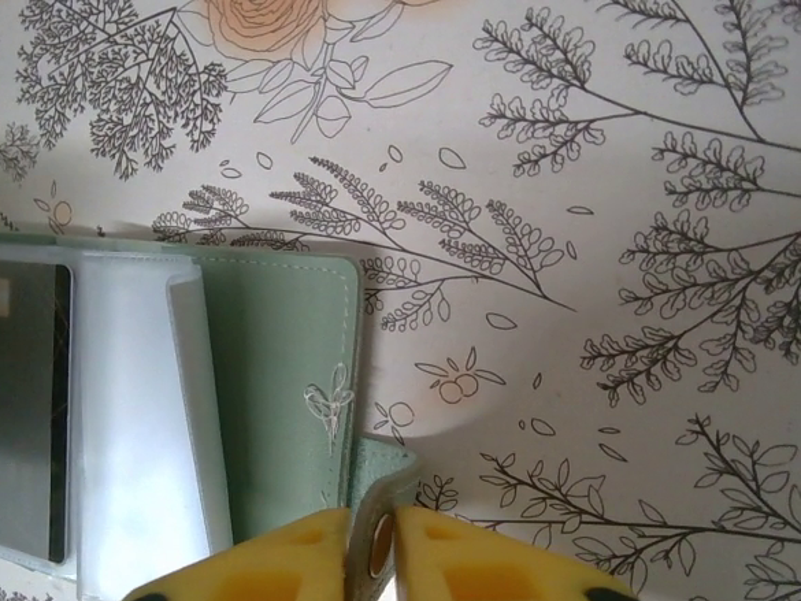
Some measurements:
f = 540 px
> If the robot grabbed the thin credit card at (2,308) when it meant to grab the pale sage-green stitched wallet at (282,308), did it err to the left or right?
Left.
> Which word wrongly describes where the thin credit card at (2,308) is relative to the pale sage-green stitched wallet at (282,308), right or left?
Right.
